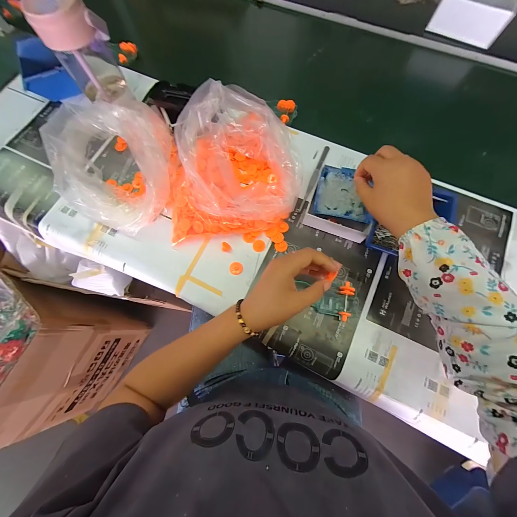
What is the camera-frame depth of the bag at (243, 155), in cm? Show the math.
Opposite edges: (212, 78), (212, 236)
Real span across the view ≈ 27.1 cm
Apparent span = 236 − 78 = 158 px
Focal length ≈ 230 px
Distance = focal length × real span ÷ apparent span = 230 × 27.1 ÷ 158 = 39.4 cm
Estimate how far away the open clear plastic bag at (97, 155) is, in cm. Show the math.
Opposite edges: (129, 94), (128, 234)
Real span across the view ≈ 24.2 cm
Apparent span = √((129 − 128)² + (234 − 94)²) = 140 px
Distance = focal length × real span ÷ apparent span = 230 × 24.2 ÷ 140 = 39.8 cm
